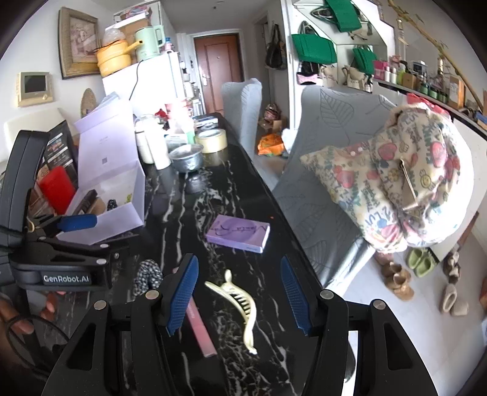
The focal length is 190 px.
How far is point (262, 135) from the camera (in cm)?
227.2
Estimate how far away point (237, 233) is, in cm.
28.2
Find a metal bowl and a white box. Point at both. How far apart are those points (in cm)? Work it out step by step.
Metal bowl: pixel (186, 158), depth ≈ 43.7 cm
White box: pixel (109, 165), depth ≈ 44.4 cm
Gap across the image ≈ 25.3 cm
Depth gap = 44.4 - 43.7 = 0.7 cm
Straight-line distance = sqrt(gap across the image^2 + depth gap^2) = sqrt(25.3^2 + 0.7^2) = 25.3 cm
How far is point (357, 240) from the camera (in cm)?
30.9
